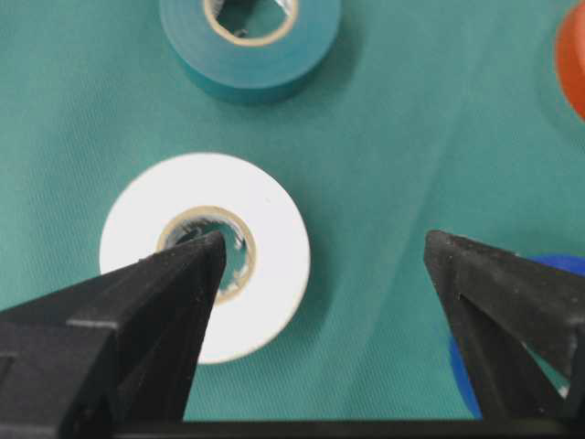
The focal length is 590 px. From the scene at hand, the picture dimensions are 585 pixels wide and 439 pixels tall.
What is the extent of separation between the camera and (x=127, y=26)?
9.86 inches

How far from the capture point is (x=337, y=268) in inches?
9.41

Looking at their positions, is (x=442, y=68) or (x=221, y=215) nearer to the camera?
(x=221, y=215)

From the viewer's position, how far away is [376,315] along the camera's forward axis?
23.7 cm

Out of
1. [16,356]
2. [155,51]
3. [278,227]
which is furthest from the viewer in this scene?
[155,51]

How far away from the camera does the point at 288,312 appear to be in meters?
0.217

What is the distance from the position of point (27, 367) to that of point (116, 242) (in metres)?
0.143

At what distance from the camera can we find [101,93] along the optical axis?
245 millimetres

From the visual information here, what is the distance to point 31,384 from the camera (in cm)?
7.7

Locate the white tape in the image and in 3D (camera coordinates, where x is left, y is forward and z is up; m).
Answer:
[276,251], at (0.004, 0.220, -0.009)

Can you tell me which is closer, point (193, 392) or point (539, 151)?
point (193, 392)

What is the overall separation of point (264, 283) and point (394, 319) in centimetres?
5.7

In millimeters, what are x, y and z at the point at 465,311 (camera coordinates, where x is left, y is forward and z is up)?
(-39, 130, -18)

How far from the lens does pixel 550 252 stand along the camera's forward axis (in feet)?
0.801

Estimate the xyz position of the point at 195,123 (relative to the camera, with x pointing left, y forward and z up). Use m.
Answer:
(0.039, 0.246, 0.043)

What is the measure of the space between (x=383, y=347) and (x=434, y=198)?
6.5 centimetres

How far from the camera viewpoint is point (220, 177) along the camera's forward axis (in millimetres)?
224

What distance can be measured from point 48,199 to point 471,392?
0.591 feet
